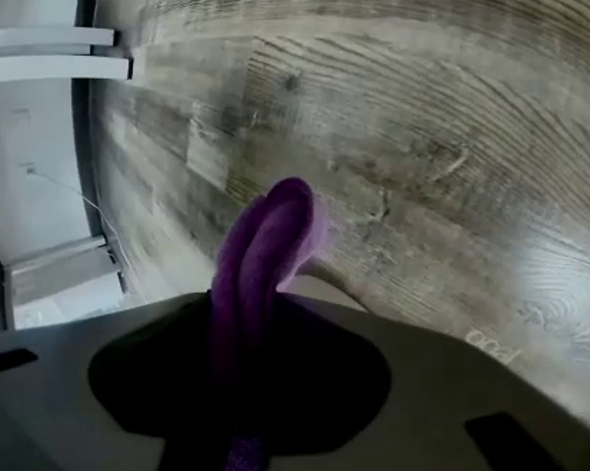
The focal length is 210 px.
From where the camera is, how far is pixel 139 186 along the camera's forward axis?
0.46 metres

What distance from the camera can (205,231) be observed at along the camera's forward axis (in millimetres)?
334

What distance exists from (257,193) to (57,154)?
1283 millimetres

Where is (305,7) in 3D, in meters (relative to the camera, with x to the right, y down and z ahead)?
(0.022, -0.199, 0.131)

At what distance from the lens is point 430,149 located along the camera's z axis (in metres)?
0.14

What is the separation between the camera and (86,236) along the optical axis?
40.94 inches

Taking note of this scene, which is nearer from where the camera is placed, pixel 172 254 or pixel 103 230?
pixel 172 254

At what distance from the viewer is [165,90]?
27.3 cm

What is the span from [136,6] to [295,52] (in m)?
0.51

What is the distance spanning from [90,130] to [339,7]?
1.30m

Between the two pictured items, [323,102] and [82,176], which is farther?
[82,176]

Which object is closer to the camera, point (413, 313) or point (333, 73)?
point (333, 73)

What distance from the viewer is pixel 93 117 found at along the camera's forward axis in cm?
64.4

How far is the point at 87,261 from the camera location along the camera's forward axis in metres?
1.00

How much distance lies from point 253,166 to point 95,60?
0.47m

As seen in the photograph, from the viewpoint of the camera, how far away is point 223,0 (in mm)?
157

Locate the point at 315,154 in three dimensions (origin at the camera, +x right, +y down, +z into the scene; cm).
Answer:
(2.0, -7.2, 18.9)
